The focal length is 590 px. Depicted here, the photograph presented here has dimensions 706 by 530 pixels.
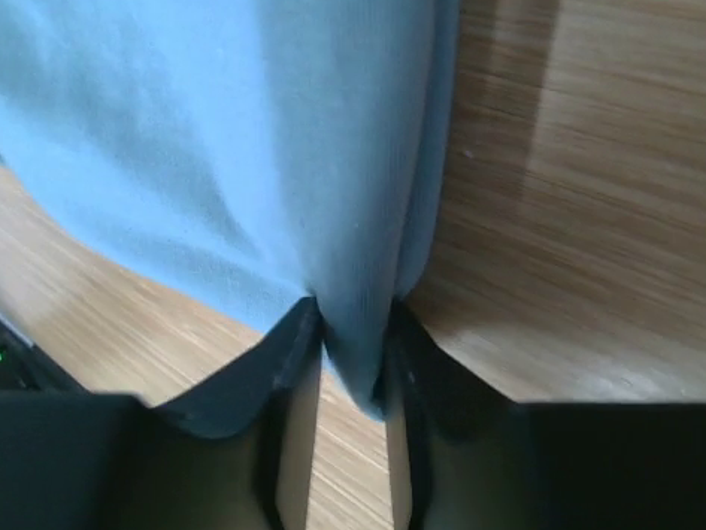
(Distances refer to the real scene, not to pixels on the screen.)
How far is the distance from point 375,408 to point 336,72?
0.082 meters

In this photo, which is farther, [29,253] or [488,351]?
[29,253]

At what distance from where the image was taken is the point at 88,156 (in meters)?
0.171

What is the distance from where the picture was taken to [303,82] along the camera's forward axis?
0.367 ft

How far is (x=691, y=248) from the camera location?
9.3 centimetres

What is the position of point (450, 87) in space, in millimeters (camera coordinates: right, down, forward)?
(17, -32, 102)

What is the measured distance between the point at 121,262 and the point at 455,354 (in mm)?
116

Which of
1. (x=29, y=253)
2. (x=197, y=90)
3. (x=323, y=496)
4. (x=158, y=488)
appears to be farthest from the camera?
(x=29, y=253)

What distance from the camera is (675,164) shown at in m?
0.088

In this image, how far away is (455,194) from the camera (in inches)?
4.65

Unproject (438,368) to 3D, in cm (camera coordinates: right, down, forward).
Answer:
(1.4, 1.6, 9.5)

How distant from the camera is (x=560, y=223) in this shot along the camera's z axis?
4.17 inches

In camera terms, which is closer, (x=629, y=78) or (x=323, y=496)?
(x=629, y=78)

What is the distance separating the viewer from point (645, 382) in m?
0.113

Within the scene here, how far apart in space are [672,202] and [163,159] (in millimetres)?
122

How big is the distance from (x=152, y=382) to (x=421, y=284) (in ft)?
0.751

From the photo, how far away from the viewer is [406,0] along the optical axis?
0.092 metres

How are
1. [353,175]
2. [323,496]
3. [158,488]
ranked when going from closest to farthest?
1. [158,488]
2. [353,175]
3. [323,496]

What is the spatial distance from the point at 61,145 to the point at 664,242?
0.539 feet

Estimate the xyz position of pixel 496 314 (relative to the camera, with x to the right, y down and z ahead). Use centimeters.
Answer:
(3.1, 1.1, 12.9)

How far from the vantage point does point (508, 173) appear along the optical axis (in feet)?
0.352

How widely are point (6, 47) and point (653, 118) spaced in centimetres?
17.6

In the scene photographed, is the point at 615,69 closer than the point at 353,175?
Yes
